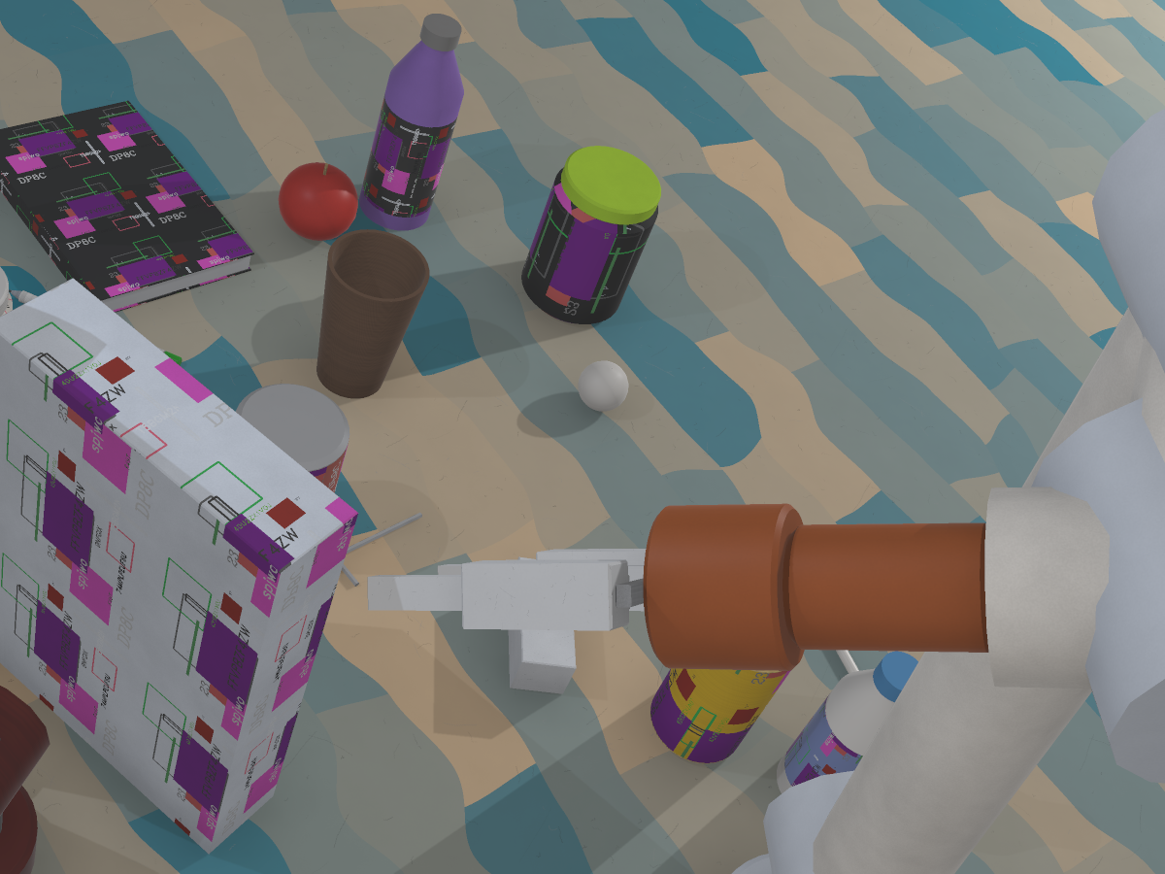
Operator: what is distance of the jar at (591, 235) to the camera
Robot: about 1247 millimeters
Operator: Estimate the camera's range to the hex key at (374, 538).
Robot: about 1116 millimeters
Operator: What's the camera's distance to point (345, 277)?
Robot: about 1172 millimeters
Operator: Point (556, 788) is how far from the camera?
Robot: about 1031 millimeters
